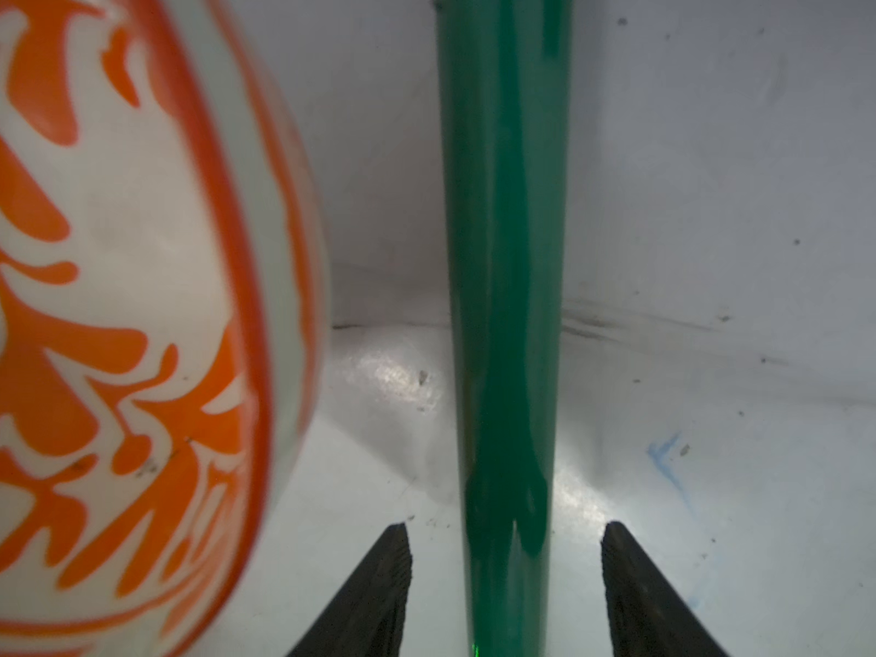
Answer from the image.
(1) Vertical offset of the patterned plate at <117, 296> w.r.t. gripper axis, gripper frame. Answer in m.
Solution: up: 0.055
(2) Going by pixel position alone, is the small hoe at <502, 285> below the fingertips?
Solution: no
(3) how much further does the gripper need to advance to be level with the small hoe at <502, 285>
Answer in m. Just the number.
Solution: 0.014
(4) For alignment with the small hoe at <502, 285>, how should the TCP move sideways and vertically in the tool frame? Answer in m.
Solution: right: 0.003 and up: 0.060
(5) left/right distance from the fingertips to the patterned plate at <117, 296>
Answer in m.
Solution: left: 0.091
